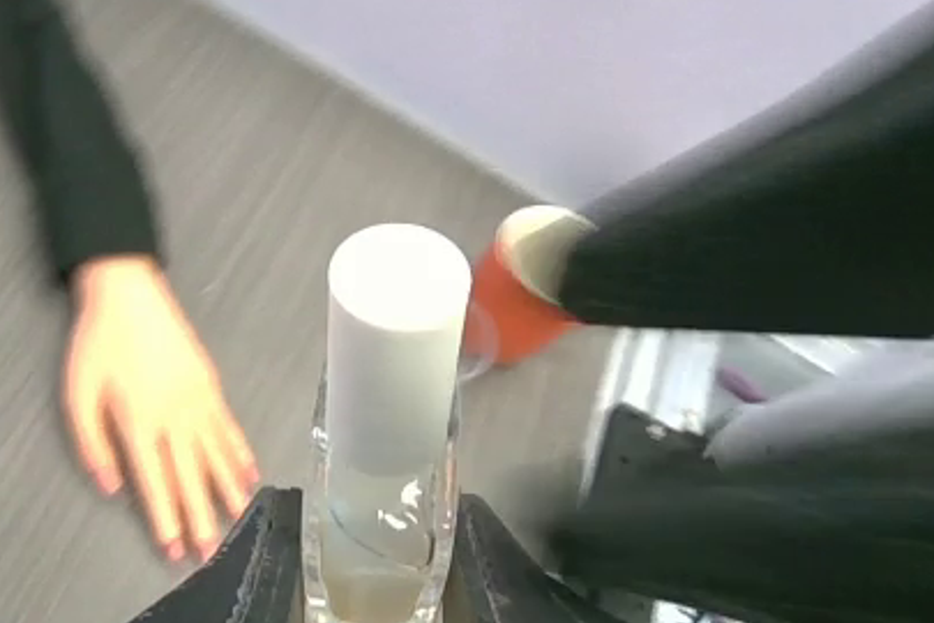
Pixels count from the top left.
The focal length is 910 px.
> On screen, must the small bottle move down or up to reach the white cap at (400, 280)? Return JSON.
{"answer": "up"}
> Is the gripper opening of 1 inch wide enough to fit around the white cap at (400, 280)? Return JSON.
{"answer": true}
